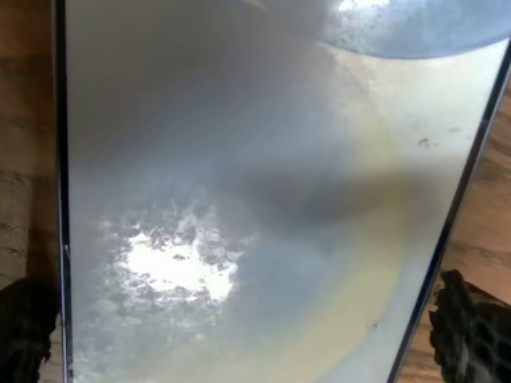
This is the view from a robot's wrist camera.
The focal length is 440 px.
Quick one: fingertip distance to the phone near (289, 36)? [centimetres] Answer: approx 5.8 cm
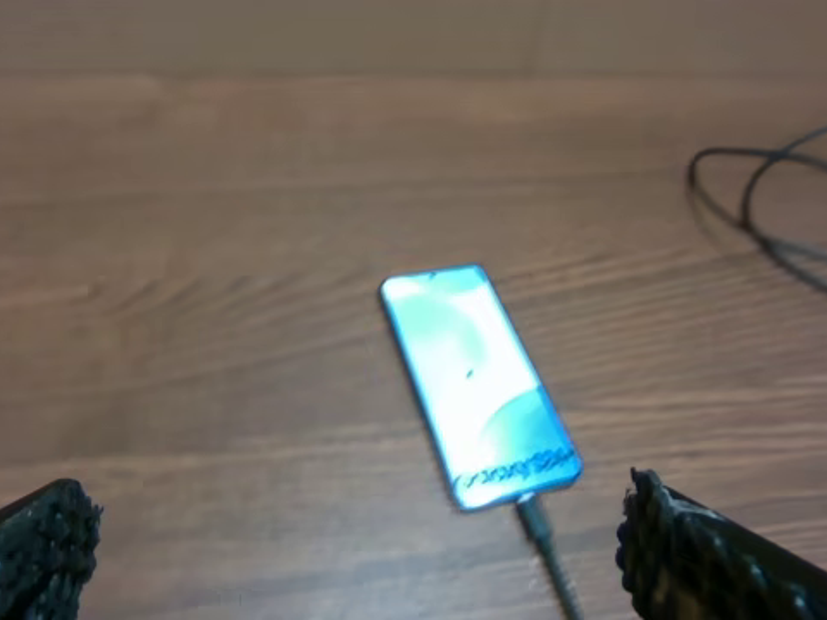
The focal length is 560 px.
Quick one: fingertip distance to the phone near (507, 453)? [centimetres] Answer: approx 23.1 cm
